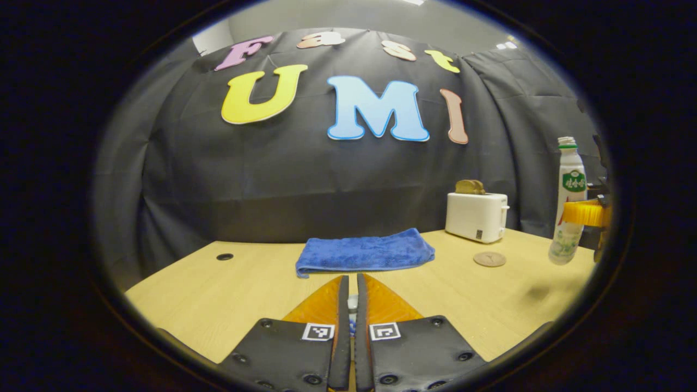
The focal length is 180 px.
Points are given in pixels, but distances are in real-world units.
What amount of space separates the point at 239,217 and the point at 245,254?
0.161 metres

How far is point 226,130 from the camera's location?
48.8 centimetres

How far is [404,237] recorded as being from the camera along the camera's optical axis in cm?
51.9

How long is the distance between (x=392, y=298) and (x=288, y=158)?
0.556 meters

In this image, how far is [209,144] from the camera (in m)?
0.476

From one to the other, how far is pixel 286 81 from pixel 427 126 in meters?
0.612

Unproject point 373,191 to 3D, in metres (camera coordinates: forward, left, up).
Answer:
(0.583, -0.083, 0.029)

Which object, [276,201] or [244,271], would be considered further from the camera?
[276,201]

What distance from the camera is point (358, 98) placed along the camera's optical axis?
0.547 metres

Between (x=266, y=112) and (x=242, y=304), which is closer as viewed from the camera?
(x=242, y=304)

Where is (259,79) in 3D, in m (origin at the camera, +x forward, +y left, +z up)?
(0.496, 0.383, 0.586)

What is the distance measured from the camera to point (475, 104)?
60.9 centimetres

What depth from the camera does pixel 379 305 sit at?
0.241ft

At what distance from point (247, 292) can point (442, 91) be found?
111.2 cm

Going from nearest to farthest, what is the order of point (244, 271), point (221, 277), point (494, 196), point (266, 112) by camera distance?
point (221, 277)
point (244, 271)
point (494, 196)
point (266, 112)

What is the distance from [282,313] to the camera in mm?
220

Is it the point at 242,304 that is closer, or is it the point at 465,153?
the point at 242,304

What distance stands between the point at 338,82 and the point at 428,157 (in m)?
0.487

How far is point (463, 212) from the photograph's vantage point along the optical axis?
52.1cm

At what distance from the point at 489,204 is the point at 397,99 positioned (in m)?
0.551

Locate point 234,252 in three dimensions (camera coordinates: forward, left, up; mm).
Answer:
(472, 386, -206)

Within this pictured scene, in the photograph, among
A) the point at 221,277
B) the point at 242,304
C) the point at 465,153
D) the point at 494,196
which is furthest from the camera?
the point at 465,153

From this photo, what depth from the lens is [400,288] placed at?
11.83 inches
